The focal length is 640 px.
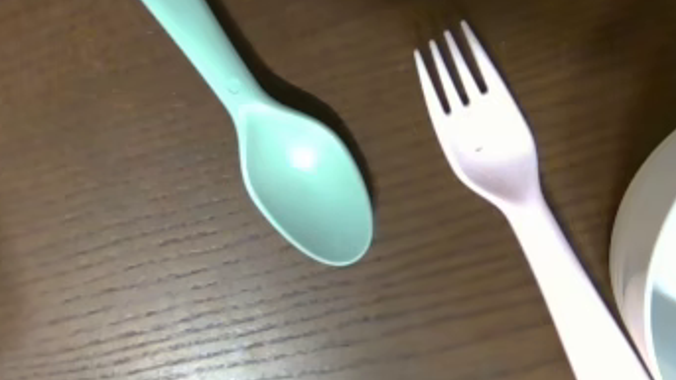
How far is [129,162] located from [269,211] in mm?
49

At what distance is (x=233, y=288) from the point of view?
0.697ft

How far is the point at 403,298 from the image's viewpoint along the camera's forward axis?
217mm

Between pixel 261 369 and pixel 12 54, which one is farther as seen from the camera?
pixel 261 369

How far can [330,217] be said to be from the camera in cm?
20.1

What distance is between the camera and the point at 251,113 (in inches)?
7.60

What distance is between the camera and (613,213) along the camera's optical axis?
0.21 metres

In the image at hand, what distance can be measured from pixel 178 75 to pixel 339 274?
8.3 centimetres

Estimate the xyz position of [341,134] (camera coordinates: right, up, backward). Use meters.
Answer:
(0.000, 0.017, -0.205)

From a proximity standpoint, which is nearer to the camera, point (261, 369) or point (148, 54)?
point (148, 54)

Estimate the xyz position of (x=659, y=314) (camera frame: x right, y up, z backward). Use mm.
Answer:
(101, -40, -217)

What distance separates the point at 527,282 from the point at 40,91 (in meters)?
0.17

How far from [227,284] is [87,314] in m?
0.05

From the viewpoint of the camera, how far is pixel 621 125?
8.27 inches

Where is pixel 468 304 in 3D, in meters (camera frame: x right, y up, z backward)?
(0.042, -0.038, -0.218)

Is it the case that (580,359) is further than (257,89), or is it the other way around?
(580,359)

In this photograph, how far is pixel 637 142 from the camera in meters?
0.21

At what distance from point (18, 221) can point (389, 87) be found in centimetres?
13.0

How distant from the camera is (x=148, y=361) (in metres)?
0.22

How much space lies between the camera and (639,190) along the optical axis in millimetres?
199

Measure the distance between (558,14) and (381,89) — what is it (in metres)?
0.06
